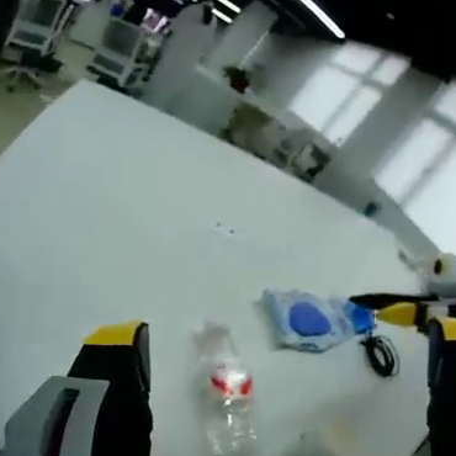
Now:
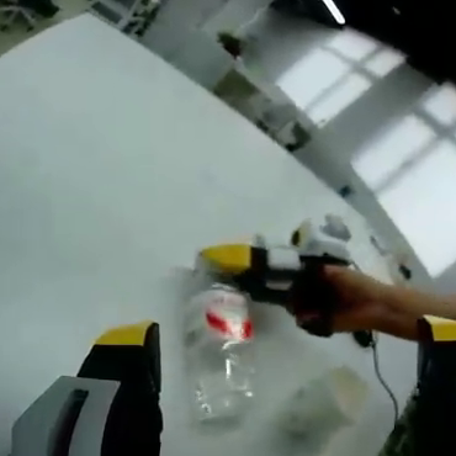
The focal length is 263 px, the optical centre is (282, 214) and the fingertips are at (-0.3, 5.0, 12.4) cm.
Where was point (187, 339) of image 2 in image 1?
[202, 394]
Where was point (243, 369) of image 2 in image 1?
[249, 414]
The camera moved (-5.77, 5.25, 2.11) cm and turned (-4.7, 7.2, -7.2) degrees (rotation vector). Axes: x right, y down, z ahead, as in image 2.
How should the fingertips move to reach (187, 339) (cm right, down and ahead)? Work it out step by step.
Match in image 1: (202, 394)
Lens distortion: too large to triangulate
Depth by eye ~ 21.4 cm
Right of the camera ~ -8.9 cm
Down from the camera ~ 11.7 cm
Offset = (right, down, depth) - fingertips = (-8.9, 11.7, 21.4) - (-0.3, 5.0, 12.4) = (-8.6, 6.7, 9.0) cm
Between the fingers? no
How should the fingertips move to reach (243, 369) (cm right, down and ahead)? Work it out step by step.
Match in image 1: (249, 414)
Lens distortion: too large to triangulate
Depth by eye ~ 23.3 cm
Right of the camera ~ -4.0 cm
Down from the camera ~ 15.8 cm
Offset = (right, down, depth) - fingertips = (-4.0, 15.8, 23.3) - (-0.3, 5.0, 12.4) = (-3.7, 10.8, 10.9) cm
Between the fingers? no
